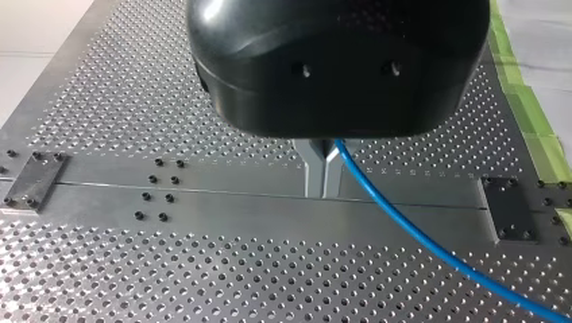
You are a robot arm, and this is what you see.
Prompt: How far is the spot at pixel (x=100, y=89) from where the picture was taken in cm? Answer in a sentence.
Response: The spot at pixel (x=100, y=89) has a depth from the camera of 67.8cm.

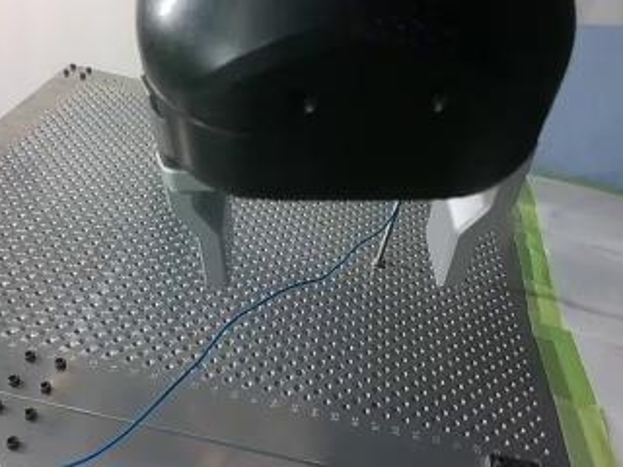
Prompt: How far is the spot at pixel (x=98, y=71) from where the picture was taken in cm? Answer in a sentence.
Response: The spot at pixel (x=98, y=71) has a depth from the camera of 109.4cm.

